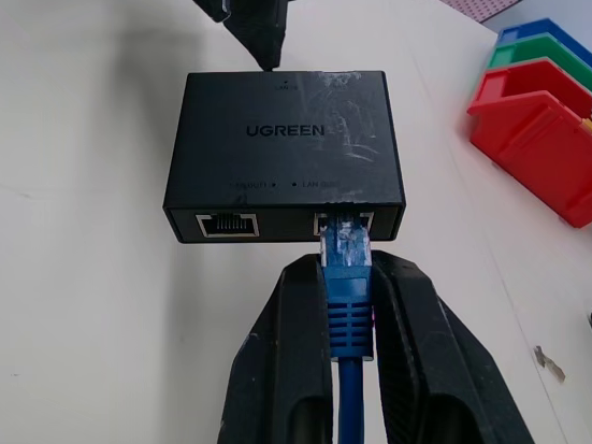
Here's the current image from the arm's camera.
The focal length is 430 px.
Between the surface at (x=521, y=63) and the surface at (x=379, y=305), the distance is eighteen inches.
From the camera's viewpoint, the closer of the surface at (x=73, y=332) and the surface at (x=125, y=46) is the surface at (x=73, y=332).
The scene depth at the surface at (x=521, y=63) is seventeen inches.
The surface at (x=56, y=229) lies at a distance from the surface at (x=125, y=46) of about five inches.
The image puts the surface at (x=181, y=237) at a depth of four inches.
